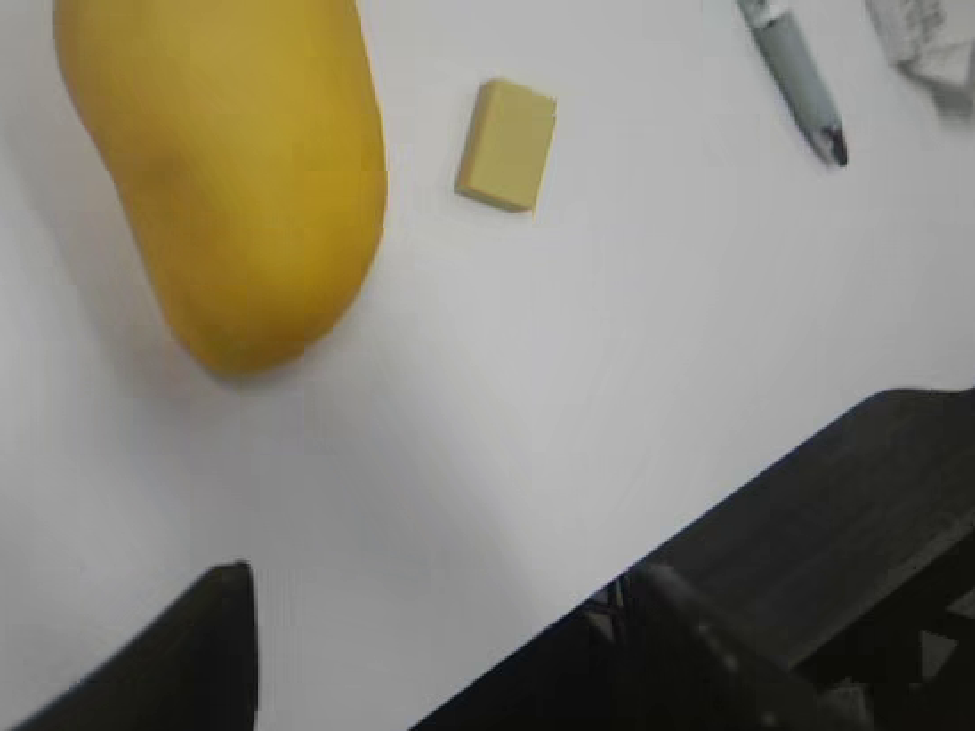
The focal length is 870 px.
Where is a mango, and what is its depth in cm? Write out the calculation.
Location: (226, 178)
Endpoints: (120, 195), (382, 138)
Apparent size = sqrt((382 - 120)**2 + (195 - 138)**2) = 268 px
Actual size ~ 5.8 cm
Depth = focal length * actual size / apparent size = 870 * 5.8 / 268 = 18.8 cm
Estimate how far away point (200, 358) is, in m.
0.203
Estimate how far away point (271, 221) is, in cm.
17.6
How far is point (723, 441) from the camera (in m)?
0.285
